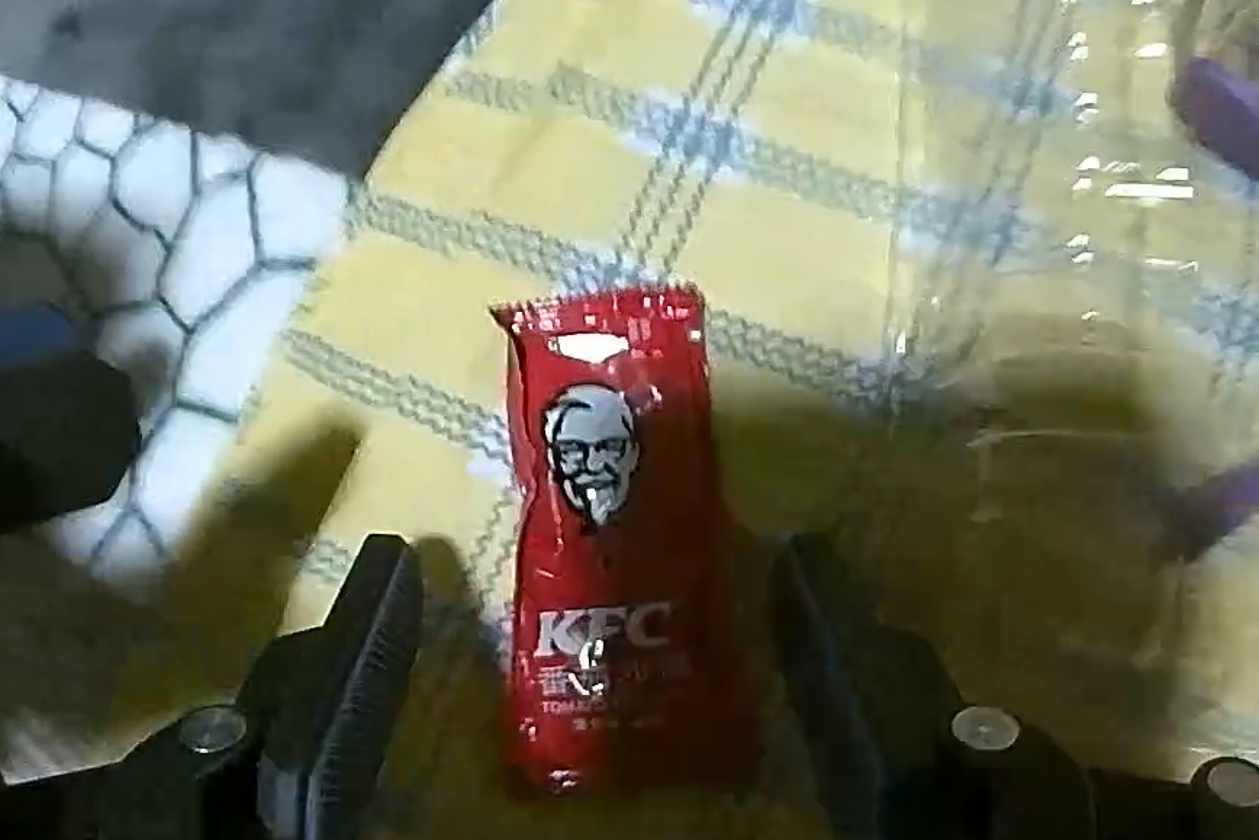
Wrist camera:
Operator: What length does the red snack packet have?
Robot: Around 7.3 cm
Operator: How wide does the red snack packet measure?
Robot: Around 2.9 cm
